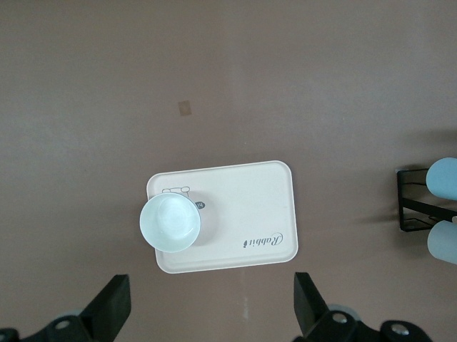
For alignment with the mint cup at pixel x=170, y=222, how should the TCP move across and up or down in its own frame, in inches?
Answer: left by 4.6 inches; down by 3.0 inches
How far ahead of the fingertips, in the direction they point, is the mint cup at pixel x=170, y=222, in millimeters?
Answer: 410 millimeters
